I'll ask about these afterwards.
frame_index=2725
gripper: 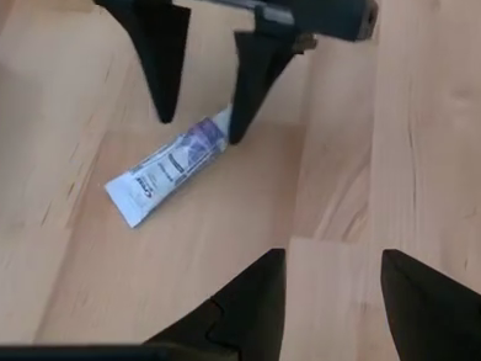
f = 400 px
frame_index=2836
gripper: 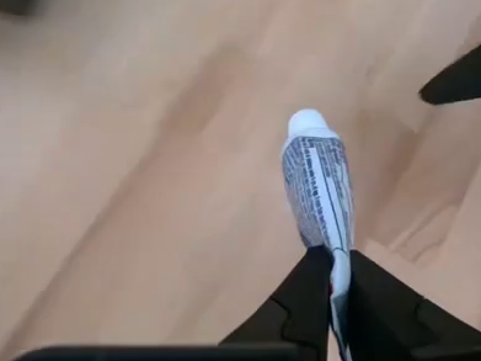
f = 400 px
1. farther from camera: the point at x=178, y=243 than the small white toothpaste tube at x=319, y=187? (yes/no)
yes
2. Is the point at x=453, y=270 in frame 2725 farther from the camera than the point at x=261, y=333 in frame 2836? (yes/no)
yes
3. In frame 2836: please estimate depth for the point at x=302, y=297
74mm
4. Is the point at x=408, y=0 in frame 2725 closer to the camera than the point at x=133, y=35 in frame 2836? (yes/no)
no
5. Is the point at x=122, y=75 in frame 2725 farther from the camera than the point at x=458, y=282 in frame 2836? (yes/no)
yes
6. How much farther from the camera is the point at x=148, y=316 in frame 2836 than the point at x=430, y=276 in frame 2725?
137mm
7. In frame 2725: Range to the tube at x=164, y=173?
259mm
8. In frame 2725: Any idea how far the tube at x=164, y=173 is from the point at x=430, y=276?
201mm
